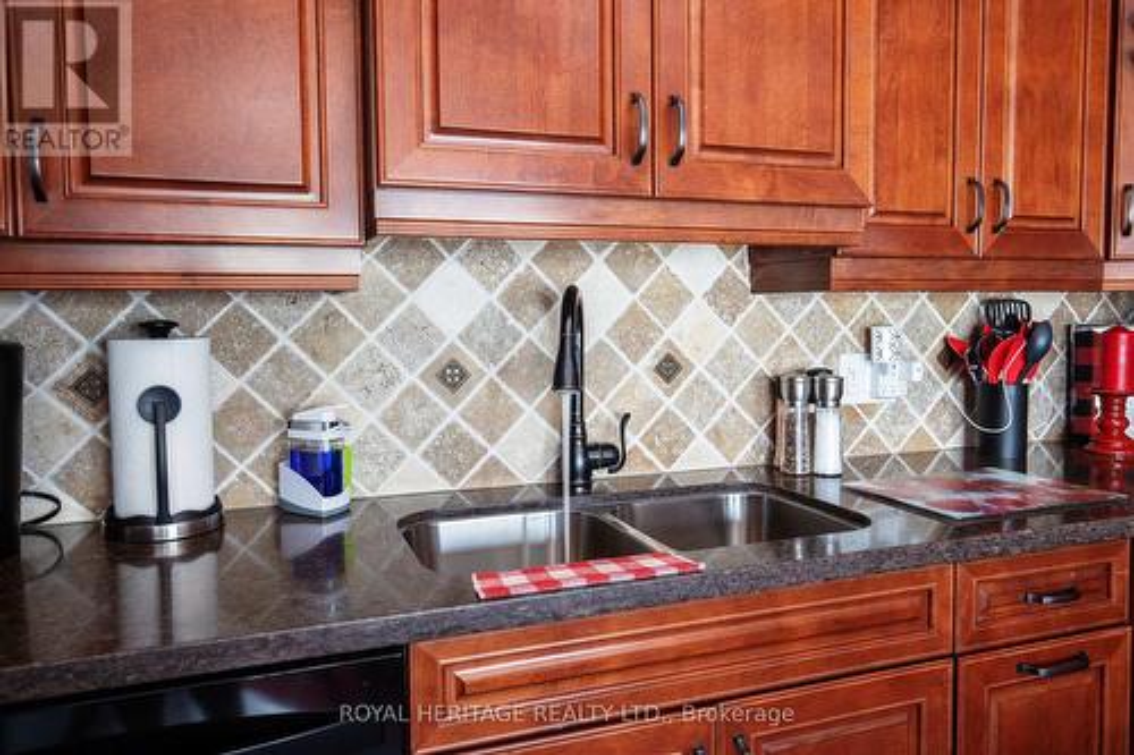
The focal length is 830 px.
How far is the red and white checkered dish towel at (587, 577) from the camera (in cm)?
114.5
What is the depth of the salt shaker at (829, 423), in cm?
180.0
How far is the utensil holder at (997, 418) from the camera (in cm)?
203.9
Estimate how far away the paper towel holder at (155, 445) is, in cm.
131.2
